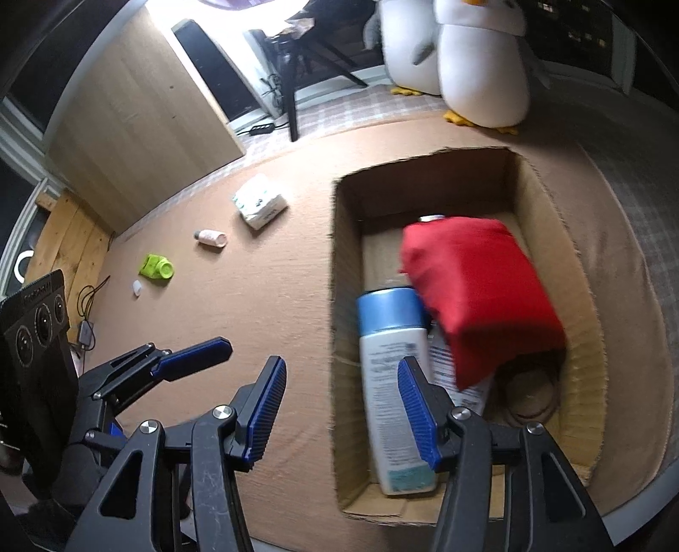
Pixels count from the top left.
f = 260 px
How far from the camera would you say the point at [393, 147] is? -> 29.0 cm
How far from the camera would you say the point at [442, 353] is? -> 17.6 cm
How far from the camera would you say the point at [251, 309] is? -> 27.4 cm
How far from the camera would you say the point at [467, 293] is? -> 14.0 cm
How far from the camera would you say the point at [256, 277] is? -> 28.8 cm
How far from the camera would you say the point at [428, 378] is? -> 15.7 cm
